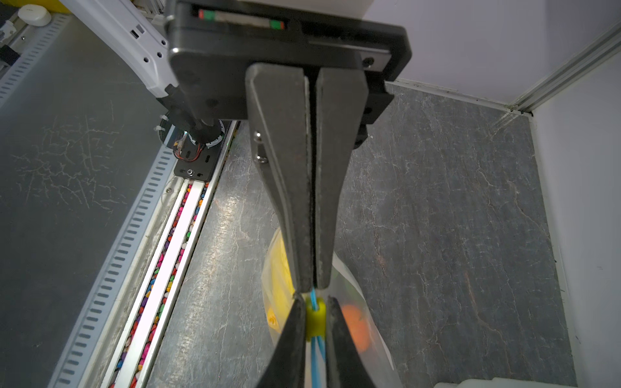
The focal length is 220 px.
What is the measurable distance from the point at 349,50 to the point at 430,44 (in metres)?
0.576

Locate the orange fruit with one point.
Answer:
(354, 326)

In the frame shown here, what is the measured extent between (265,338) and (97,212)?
0.370 m

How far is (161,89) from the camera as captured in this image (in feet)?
1.007

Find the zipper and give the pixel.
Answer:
[315,363]

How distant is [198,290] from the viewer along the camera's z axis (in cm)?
37.2

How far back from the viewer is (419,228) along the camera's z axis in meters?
0.444

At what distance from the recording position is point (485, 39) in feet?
1.630

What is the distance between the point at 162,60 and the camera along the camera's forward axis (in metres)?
0.303

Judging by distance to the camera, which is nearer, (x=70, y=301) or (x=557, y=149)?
(x=70, y=301)

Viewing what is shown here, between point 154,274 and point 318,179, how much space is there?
431 mm

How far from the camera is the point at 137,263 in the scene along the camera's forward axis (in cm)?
37.8

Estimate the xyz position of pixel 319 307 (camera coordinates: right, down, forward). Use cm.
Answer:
(0.2, 4.6, 8.9)

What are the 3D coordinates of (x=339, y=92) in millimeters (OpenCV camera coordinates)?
(10, -35, 86)

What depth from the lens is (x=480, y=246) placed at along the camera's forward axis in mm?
442

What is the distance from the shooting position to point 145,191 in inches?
16.46

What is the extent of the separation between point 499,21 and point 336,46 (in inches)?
23.61

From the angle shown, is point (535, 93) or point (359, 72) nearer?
point (359, 72)

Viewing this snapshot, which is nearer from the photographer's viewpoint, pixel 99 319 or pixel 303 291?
pixel 303 291
